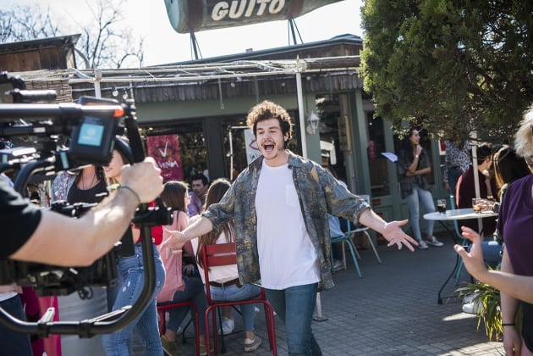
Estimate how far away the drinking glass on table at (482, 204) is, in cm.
693.8
